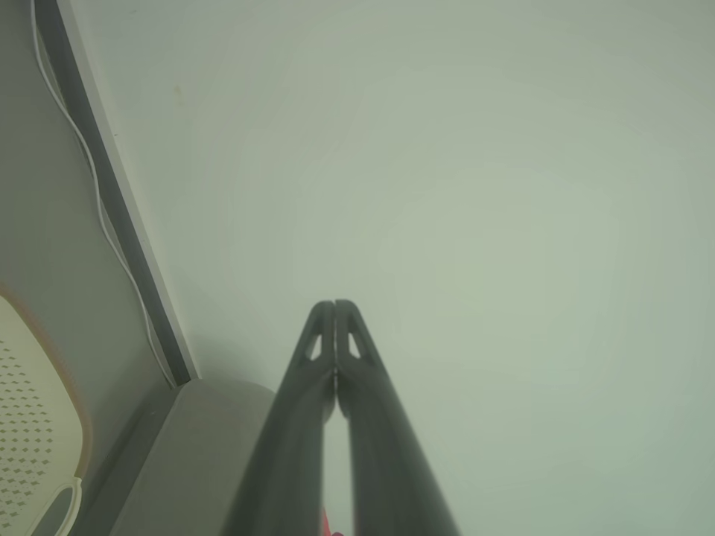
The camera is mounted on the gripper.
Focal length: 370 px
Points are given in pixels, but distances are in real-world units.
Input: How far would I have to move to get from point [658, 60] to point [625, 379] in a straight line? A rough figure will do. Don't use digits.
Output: seventy-one centimetres
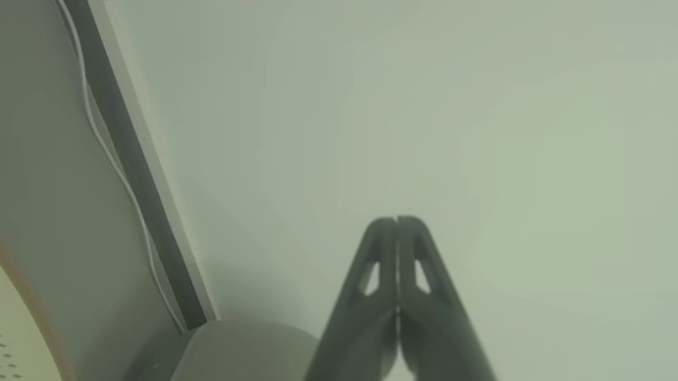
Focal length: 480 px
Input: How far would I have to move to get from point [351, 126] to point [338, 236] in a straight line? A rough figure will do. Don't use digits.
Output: twenty-one centimetres
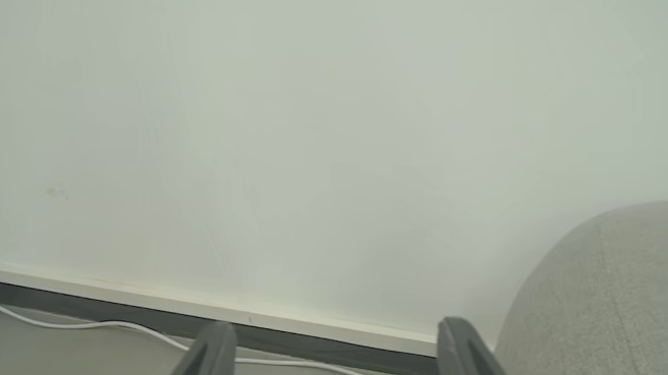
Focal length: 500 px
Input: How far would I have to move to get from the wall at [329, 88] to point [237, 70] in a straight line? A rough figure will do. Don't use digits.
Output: ten centimetres
